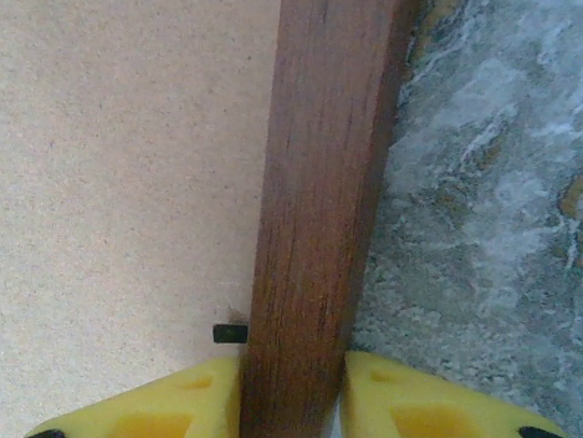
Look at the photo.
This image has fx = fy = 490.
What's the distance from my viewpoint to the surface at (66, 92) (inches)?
3.8 inches
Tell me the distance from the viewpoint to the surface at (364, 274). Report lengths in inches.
3.5 inches
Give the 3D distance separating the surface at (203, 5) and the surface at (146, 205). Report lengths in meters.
0.042 meters
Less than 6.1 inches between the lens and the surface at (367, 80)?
yes
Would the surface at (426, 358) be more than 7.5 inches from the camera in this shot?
no
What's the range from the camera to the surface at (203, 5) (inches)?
3.0 inches
